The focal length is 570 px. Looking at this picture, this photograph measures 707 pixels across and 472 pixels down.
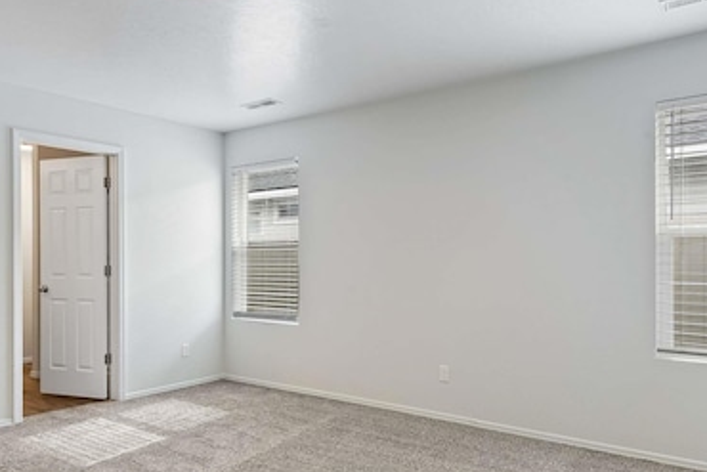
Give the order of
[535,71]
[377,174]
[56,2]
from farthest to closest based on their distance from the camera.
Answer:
[377,174]
[535,71]
[56,2]

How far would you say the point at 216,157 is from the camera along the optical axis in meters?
5.88

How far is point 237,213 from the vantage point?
19.3 feet

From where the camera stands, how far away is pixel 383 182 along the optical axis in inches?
187

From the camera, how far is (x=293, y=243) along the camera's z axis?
213 inches

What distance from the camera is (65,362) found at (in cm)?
523

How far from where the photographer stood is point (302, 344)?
5.21 m

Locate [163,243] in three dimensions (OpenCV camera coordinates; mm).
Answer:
(-1777, 79, 5358)

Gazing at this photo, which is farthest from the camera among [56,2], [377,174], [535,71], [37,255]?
[37,255]

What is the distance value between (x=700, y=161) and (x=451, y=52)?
1.64 m

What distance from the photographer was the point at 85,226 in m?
5.16

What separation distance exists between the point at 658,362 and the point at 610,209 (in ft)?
3.24

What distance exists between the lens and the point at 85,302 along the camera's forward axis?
16.9ft

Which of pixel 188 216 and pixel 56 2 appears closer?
pixel 56 2

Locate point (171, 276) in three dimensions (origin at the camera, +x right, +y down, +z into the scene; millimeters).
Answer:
(-1728, 388, 5414)

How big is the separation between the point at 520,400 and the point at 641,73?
229cm

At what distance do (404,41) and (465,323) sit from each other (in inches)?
80.9

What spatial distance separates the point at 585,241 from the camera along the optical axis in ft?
12.2

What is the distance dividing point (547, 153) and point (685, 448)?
2.02m

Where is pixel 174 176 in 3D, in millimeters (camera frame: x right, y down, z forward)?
(-1700, -557, 5483)

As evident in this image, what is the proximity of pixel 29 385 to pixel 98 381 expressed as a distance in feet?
3.85

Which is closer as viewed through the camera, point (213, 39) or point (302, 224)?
point (213, 39)

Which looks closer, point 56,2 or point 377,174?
point 56,2
